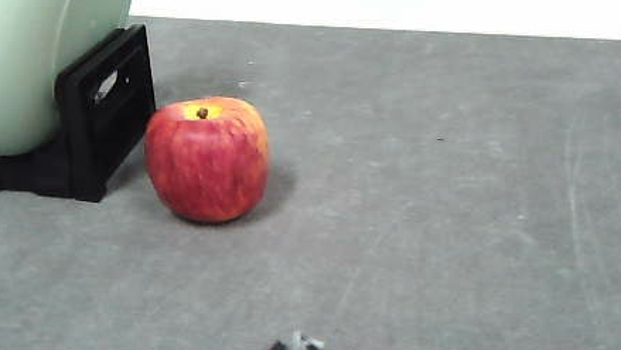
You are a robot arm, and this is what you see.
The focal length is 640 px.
The estimated distance from the green plate seen at (51, 13) to the rack seen at (99, 112) is 3.0 in.
Relative to the camera, the apple sits at a depth of 13.6 in.
The physical width of the apple comes out to 2.7 in.
